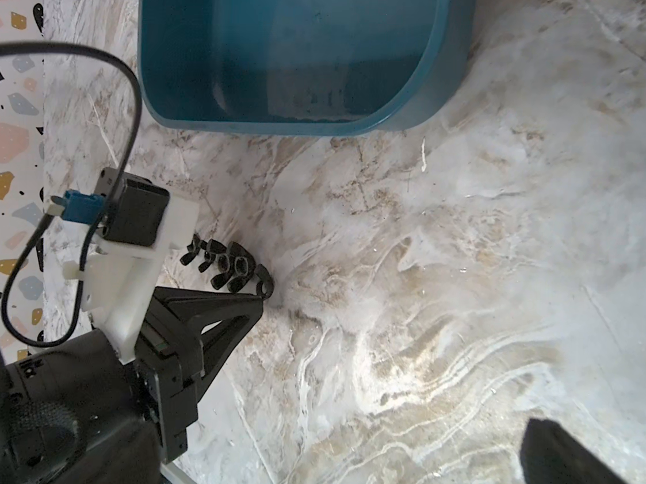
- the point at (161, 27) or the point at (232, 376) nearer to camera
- The point at (161, 27).
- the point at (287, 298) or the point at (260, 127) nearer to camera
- The point at (260, 127).
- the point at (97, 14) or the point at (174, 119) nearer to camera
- The point at (174, 119).
